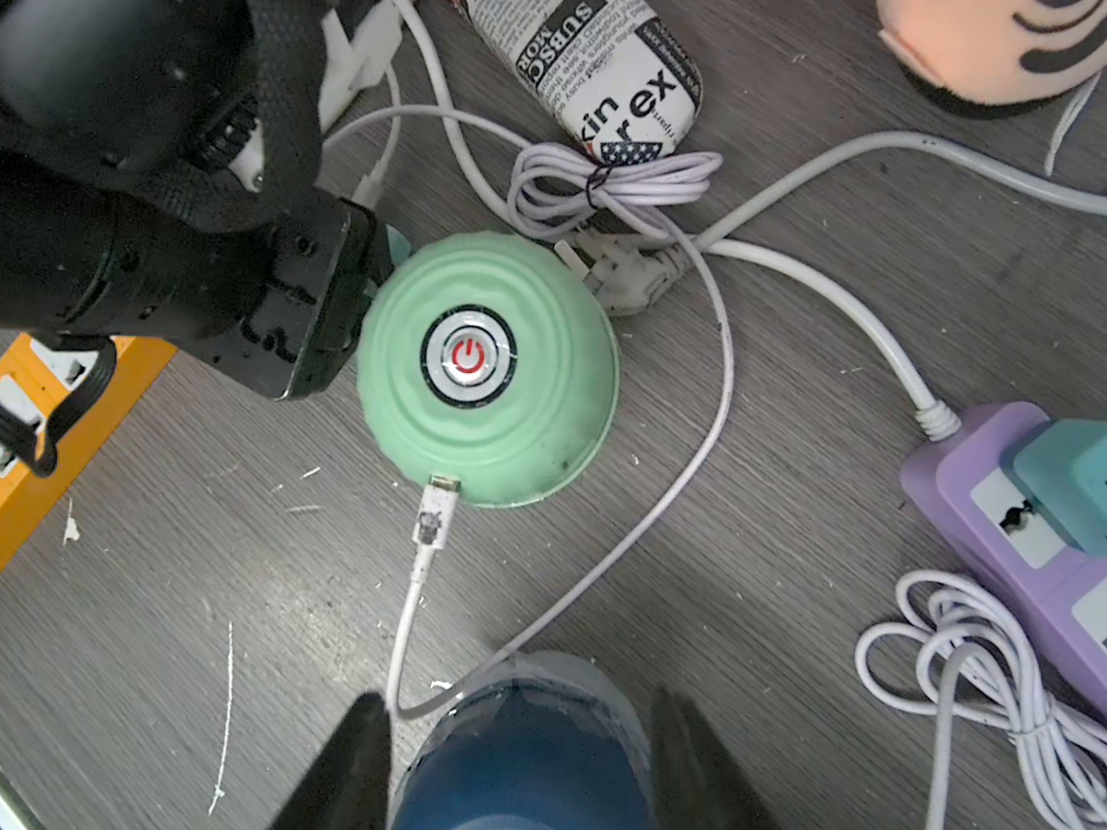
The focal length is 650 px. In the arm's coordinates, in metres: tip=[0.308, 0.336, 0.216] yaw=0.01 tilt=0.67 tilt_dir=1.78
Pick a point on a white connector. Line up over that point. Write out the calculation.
White connector: pixel (436, 516)
Where the gripper would land: (602, 568)
Gap right in the image ≈ -0.042 m
Gap up in the image ≈ 0.023 m
Image right, in the arm's axes = (cos(yaw), sin(yaw)) = (cos(0.01), sin(0.01)) = (1.000, 0.010)
Image up, in the arm's axes = (-sin(yaw), cos(yaw)) = (-0.010, 1.000)
Move = gap right × image right + gap up × image up = -0.042 × (1.000, 0.010) + 0.023 × (-0.010, 1.000) = (-0.042, 0.023) m
Target = tip + move = (0.308, 0.336) + (-0.042, 0.023) = (0.266, 0.359) m
Length of the move = √((-0.042)² + 0.023²) = 0.048 m
Already lined up (within 0.02 m)? 0.048 ≥ 0.02, so no
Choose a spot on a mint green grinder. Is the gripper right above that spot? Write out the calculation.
Mint green grinder: pixel (487, 371)
Where the gripper would land: (602, 568)
Gap right in the image ≈ -0.026 m
Gap up in the image ≈ 0.062 m
Image right, in the arm's axes = (cos(yaw), sin(yaw)) = (cos(0.01), sin(0.01)) = (1.000, 0.010)
Image up, in the arm's axes = (-sin(yaw), cos(yaw)) = (-0.010, 1.000)
Move = gap right × image right + gap up × image up = -0.026 × (1.000, 0.010) + 0.062 × (-0.010, 1.000) = (-0.027, 0.062) m
Target = tip + move = (0.308, 0.336) + (-0.027, 0.062) = (0.281, 0.398) m
Length of the move = √((-0.027)² + 0.062²) = 0.068 m
Lined up (within 0.02 m)? 0.068 ≥ 0.02, so no
